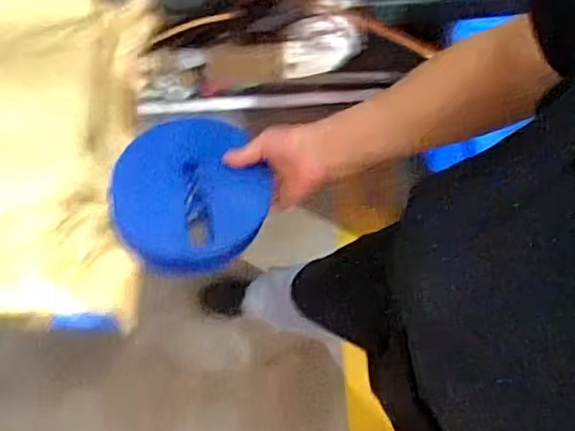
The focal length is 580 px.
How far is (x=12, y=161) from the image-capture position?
2.938ft

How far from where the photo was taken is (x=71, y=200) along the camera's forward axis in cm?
88.2

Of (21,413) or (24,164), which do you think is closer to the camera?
(24,164)

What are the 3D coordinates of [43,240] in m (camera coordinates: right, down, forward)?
(-0.393, 0.040, 0.929)

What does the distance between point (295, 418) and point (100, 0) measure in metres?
0.99

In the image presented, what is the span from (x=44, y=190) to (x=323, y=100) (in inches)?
30.78

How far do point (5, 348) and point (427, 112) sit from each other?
1.27 m

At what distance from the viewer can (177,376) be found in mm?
1326

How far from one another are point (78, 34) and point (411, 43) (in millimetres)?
602

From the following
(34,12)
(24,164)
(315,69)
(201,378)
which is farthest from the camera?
(201,378)

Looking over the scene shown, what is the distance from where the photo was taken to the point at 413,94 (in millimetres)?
503

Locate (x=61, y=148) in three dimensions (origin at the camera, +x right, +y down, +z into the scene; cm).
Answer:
(-35.8, -10.6, 91.2)

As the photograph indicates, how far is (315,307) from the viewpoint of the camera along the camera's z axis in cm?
93.1

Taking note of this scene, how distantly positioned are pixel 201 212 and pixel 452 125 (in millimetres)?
270

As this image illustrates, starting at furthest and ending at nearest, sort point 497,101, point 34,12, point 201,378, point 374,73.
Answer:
point 374,73, point 201,378, point 34,12, point 497,101

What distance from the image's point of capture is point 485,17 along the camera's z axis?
1.10 meters

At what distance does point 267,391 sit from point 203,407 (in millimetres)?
151

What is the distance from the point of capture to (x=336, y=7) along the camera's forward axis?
128.8cm

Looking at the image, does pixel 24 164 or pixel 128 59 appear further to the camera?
pixel 128 59

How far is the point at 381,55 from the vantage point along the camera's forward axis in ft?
4.72

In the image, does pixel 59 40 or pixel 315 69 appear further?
pixel 315 69

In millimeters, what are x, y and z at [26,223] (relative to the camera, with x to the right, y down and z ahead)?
(-416, 12, 920)

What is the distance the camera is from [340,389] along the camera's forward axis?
4.513ft
